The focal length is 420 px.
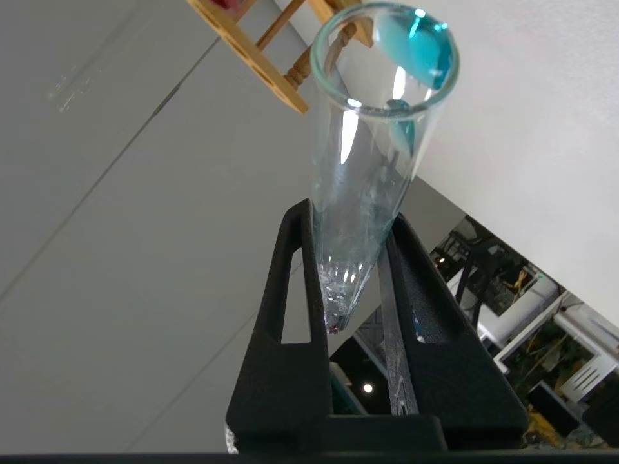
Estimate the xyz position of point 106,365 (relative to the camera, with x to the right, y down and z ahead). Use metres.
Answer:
(-0.331, 0.218, 0.679)

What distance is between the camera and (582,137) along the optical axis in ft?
0.73

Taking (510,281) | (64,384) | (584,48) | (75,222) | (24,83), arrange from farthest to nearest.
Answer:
(510,281), (64,384), (75,222), (24,83), (584,48)

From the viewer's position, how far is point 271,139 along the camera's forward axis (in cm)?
61.7

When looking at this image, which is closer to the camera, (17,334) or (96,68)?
(96,68)

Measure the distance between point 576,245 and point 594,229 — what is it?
0.07 m

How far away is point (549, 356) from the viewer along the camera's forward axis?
2.88m

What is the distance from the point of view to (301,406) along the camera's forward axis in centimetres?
7.2

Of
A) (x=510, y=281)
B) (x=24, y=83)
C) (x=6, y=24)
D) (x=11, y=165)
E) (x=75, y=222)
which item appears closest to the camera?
(x=6, y=24)

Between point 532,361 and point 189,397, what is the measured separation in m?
2.84

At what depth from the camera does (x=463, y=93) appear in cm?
29.4

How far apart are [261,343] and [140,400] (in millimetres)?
806

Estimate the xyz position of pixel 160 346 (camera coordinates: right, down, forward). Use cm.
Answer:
(-25.7, 19.7, 71.9)

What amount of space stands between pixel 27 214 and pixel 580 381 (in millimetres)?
3276

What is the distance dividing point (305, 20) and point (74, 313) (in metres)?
0.50

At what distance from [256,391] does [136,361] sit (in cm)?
72.0

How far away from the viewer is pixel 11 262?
510mm

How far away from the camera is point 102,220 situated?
21.31 inches

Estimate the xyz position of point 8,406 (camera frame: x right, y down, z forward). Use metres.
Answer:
(-0.451, 0.262, 0.625)

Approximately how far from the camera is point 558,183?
0.959ft

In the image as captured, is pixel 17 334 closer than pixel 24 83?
No

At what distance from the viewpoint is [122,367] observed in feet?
2.30
